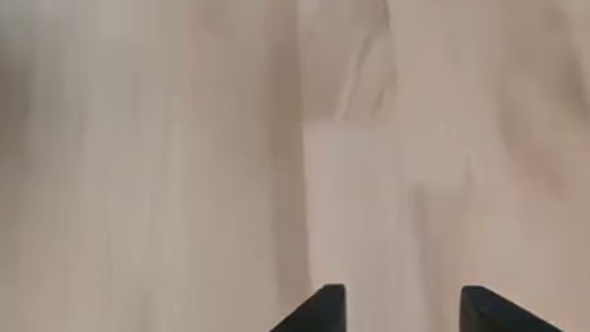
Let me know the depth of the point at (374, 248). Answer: 23.2 centimeters
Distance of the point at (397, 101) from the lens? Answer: 26.1 centimeters
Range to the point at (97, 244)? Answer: 23.4 centimeters
